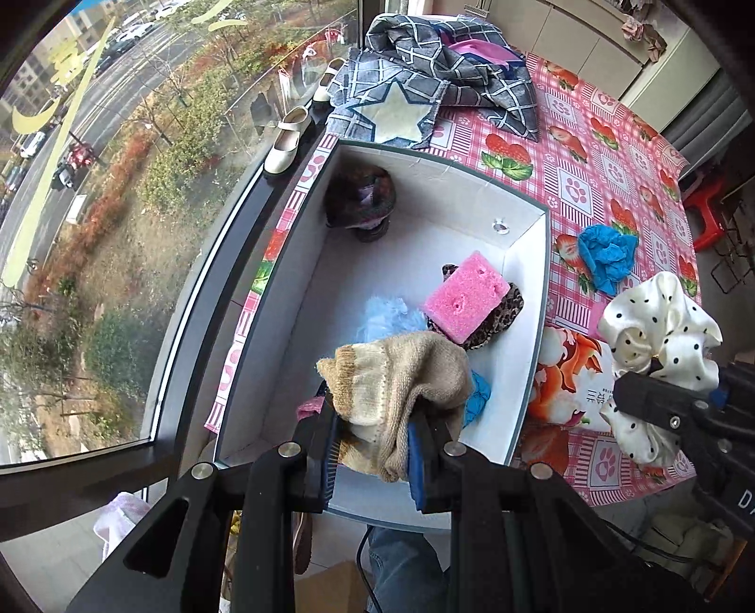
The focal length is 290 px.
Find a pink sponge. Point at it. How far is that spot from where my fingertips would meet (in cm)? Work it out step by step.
Where the fingertips would meet: at (369, 397), depth ~ 13.1 cm
Pink sponge: at (460, 305), depth ~ 22.9 cm
Ahead = object depth - fingertip depth = 22.9 - 13.1 = 9.8 cm
Right of the fingertips ~ 7.4 cm
Down from the fingertips ~ -4.8 cm
Distance = sqrt(ahead**2 + right**2 + down**2) = sqrt(9.8**2 + 7.4**2 + (-4.8)**2) = 13.2 cm
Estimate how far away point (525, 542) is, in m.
0.048
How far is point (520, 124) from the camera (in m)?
0.333
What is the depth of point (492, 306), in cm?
22.9
